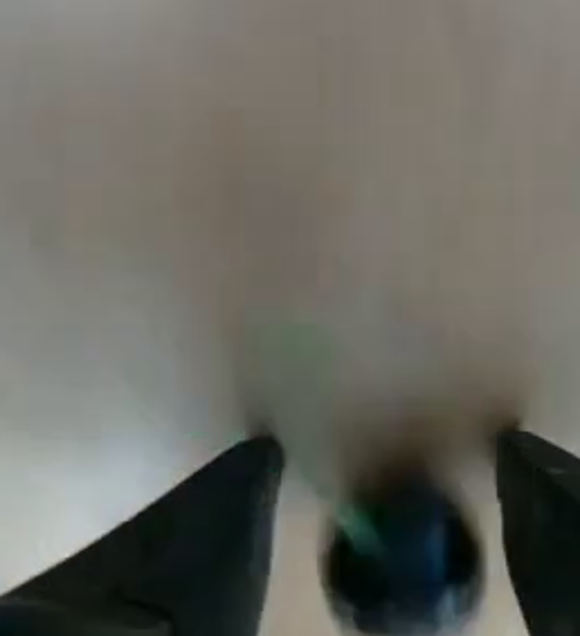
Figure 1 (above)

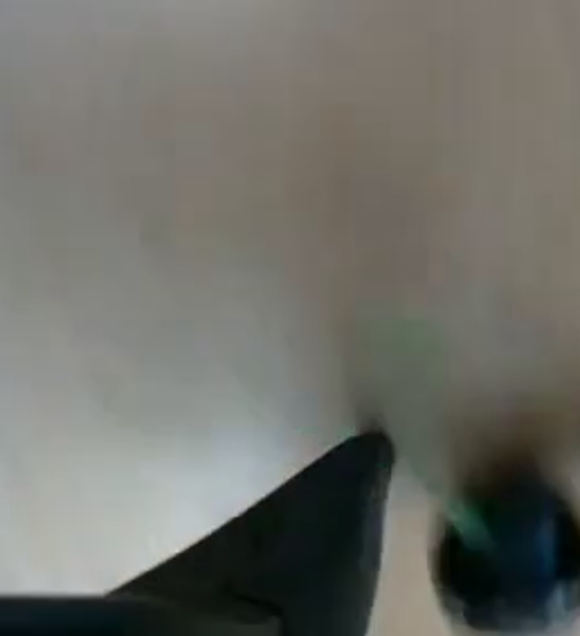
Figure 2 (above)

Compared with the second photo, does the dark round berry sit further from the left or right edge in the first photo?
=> Right
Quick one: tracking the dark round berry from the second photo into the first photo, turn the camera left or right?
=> Left
